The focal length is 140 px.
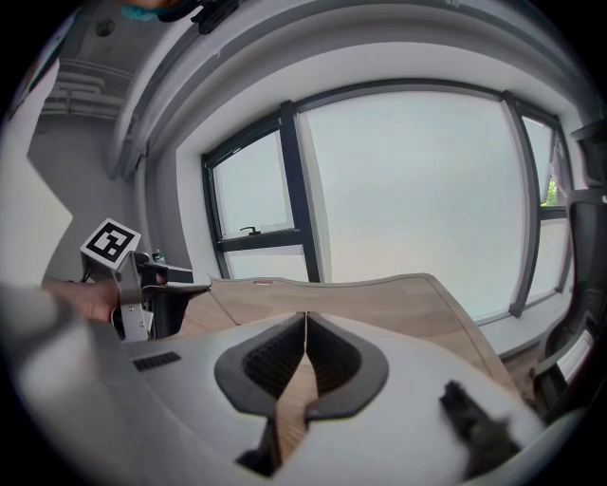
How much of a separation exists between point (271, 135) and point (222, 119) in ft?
1.25

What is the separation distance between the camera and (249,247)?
1116mm

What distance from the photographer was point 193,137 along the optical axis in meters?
0.80

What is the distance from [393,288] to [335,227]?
54.9 cm

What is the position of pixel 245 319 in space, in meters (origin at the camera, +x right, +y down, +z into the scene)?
(-0.179, 0.228, 0.378)

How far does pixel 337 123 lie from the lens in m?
0.74

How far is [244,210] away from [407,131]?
127.8cm

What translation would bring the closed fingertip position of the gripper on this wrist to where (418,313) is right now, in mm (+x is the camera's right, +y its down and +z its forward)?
(280, 118, 166)

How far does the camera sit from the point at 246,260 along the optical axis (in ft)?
3.98

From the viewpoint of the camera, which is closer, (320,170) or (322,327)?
(322,327)

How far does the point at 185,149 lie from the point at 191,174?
0.23 meters

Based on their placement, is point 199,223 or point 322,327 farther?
point 199,223

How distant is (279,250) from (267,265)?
182mm

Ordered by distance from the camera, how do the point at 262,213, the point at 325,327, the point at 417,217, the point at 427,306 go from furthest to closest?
the point at 262,213 > the point at 417,217 > the point at 427,306 > the point at 325,327

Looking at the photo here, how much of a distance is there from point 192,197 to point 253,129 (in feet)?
2.53

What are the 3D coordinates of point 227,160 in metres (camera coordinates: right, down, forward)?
(-0.691, -0.722, 1.072)

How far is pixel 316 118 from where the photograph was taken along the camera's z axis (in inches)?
30.55

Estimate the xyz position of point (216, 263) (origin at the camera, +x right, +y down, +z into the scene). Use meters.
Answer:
(-0.842, 0.196, 1.225)

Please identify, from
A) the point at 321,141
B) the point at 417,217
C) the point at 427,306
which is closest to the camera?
the point at 427,306

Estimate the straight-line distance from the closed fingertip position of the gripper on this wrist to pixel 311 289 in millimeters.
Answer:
417

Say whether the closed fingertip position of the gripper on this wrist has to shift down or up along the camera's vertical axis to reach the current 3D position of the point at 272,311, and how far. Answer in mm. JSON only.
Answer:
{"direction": "down", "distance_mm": 155}

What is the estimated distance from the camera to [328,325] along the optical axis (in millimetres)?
86

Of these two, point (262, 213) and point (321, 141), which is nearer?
point (321, 141)

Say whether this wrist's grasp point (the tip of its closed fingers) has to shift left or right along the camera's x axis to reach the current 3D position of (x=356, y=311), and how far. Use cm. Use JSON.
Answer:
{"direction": "right", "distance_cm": 13.9}

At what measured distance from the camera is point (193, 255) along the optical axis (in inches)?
40.40

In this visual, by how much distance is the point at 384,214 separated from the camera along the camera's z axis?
76.7 centimetres

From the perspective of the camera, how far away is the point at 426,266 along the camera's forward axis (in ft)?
2.37
